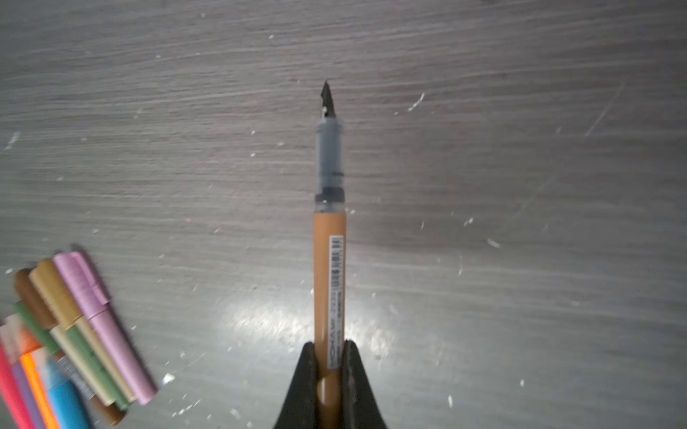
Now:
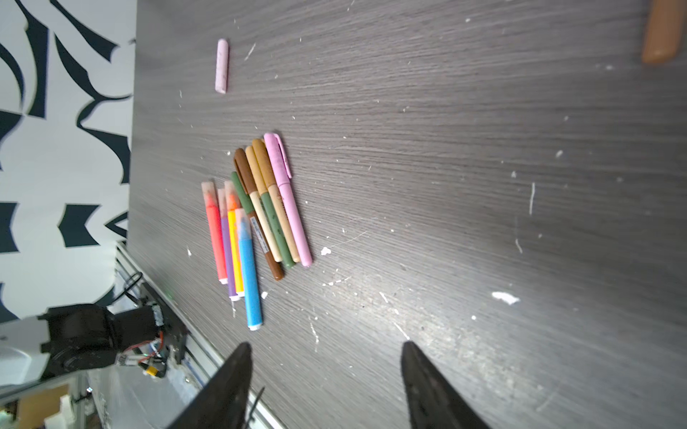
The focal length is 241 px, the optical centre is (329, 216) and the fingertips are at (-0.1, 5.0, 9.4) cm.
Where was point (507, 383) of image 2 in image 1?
out of view
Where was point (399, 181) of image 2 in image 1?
[227, 300]
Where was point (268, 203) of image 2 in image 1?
[80, 340]
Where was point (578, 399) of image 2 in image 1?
out of view
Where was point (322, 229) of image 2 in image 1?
[159, 355]
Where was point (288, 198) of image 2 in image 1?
[107, 329]
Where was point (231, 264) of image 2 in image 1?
[42, 422]
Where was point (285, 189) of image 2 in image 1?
[100, 320]
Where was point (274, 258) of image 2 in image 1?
[104, 402]
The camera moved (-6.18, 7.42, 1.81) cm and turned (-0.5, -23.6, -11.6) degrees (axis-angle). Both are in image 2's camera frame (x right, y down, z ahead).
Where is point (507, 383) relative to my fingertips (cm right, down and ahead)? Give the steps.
Same point in image 1: out of view, so can't triangulate
Estimated depth ≈ 14.5 cm
Right of the camera ≈ 10.8 cm
Down from the camera ≈ 9.4 cm
From the fingertips = (right, down, depth) - fingertips = (10.8, 9.4, 14.5) - (-0.1, 5.0, 9.4) = (10.9, 4.4, 5.1) cm
Is that point where the fingertips would close? no
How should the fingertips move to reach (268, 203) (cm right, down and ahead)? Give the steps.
Same point in image 1: (80, 340)
Lens distortion: small, but non-square pixels can throw off triangulation
Estimated depth ≈ 25.8 cm
Right of the camera = (x - centre x) · depth / focal length = (268 - 329) · 25.8 / 241 = -6.5 cm
Down from the camera = (y - centre y) · depth / focal length = (203 - 216) · 25.8 / 241 = -1.4 cm
From the fingertips = (right, down, depth) - fingertips = (-6.5, -1.4, 25.8) - (-0.1, 5.0, 9.4) = (-6.4, -6.4, 16.4) cm
Is that point where the fingertips would close? no
